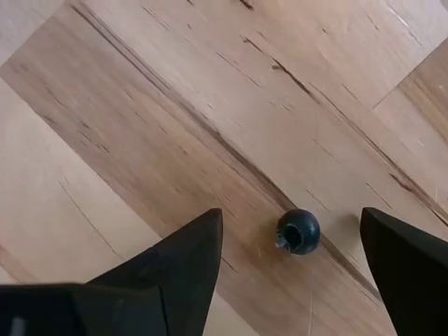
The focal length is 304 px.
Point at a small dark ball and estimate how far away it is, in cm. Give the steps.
Pixel: (298, 231)
Endpoints: (297, 254), (300, 209)
Size in pixels = √((300 − 297)² + (254 − 209)²) = 45 px
Actual size ≈ 1.5 cm
Depth = focal length × actual size ÷ size in pixels = 304 × 1.5 ÷ 45 = 10.1 cm
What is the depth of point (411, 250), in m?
0.074
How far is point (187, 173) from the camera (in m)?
0.107
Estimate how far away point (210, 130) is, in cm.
10.6
